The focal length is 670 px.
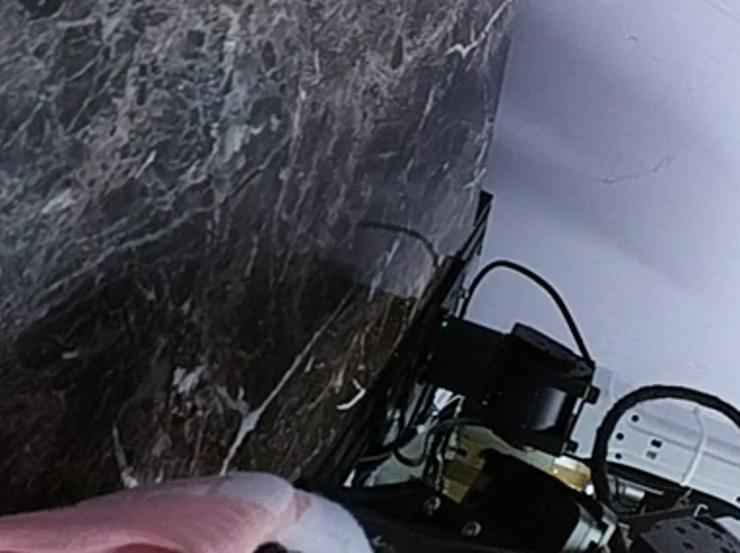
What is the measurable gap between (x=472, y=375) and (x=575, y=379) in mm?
88

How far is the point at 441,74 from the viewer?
37.6cm

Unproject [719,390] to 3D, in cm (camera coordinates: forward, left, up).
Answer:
(72.3, -42.2, -14.0)

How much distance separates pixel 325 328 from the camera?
1.077ft

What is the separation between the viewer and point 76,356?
15.3 centimetres

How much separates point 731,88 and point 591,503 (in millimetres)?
514

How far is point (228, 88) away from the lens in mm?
178

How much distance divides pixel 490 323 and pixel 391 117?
0.49 meters

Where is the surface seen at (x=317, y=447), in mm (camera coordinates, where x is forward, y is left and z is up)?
(389, 31, -102)

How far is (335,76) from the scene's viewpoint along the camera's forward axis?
0.24m

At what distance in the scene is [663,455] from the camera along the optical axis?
467 mm

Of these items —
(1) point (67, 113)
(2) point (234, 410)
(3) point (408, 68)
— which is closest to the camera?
(1) point (67, 113)

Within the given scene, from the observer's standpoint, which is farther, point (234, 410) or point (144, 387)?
point (234, 410)

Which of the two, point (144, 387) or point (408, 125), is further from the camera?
point (408, 125)

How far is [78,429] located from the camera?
16.2cm

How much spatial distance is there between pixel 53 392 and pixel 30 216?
4.8 centimetres

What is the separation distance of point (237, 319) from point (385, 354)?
247mm

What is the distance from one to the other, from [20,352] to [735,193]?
2.168ft

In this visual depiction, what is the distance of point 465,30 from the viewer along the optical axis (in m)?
0.40

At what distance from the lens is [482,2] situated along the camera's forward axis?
1.361 feet

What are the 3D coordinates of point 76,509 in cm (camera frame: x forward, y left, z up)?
(12.3, 6.0, -4.9)

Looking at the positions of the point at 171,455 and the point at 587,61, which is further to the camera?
the point at 587,61

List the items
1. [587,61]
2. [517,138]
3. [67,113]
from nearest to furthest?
1. [67,113]
2. [587,61]
3. [517,138]
